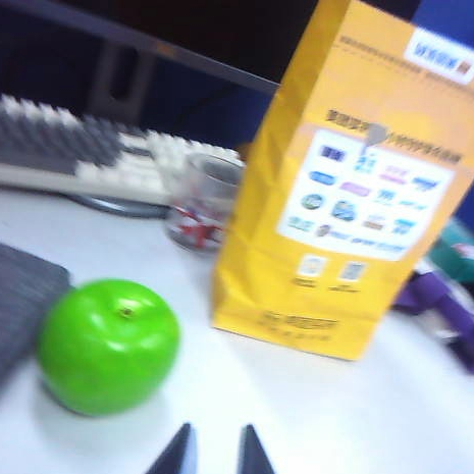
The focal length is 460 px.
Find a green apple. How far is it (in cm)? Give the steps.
Position in the image: (108, 344)
Endpoints: (60, 299), (152, 390)
Size in the image = sqrt((152 - 60)**2 + (390 - 299)**2) = 129 px
True size ~ 7.4 cm
Depth = focal length * true size / size in the image = 460 * 7.4 / 129 = 26.4 cm
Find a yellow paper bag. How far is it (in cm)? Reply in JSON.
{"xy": [389, 114], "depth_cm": 32.0}
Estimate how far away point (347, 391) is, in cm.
40.2
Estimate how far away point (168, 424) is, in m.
0.298
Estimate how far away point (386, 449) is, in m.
0.362
